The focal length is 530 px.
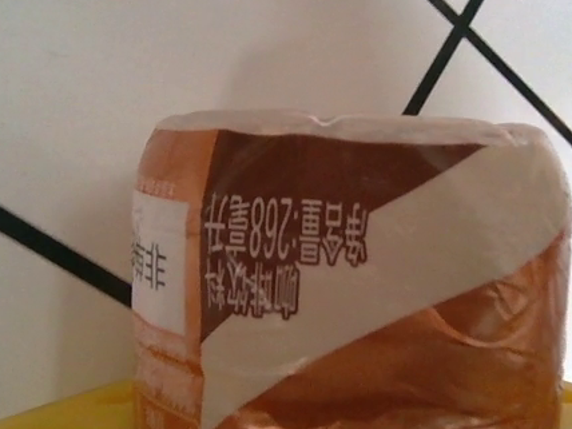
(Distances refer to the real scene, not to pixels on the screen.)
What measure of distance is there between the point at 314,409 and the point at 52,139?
0.071m

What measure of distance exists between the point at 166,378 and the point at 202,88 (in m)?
0.064

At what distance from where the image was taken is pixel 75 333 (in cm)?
10.0

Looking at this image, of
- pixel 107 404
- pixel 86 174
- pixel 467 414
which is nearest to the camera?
pixel 467 414

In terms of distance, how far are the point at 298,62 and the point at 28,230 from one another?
6.4 centimetres

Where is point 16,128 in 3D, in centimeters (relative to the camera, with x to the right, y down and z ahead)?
(-4.8, -1.5, 9.7)

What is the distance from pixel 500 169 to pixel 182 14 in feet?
0.250

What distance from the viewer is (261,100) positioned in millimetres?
114

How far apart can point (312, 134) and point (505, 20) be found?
0.358 feet

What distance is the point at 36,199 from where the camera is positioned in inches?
3.87

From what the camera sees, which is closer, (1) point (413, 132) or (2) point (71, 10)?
(1) point (413, 132)

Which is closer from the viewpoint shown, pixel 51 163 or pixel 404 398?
pixel 404 398

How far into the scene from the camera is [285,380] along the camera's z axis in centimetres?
5.8

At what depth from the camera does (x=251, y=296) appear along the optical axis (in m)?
0.059

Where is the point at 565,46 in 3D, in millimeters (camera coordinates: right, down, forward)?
(83, -50, 149)

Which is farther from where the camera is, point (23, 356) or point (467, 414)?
point (23, 356)

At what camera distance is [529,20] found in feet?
0.473

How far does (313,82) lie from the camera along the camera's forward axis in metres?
0.119

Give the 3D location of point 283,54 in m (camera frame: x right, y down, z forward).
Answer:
(0.000, -0.035, 0.116)

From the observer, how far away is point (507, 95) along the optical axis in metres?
0.140

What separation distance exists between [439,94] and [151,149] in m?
0.087

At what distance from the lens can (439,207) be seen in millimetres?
58

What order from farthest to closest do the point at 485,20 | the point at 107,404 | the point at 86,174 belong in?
the point at 485,20
the point at 86,174
the point at 107,404
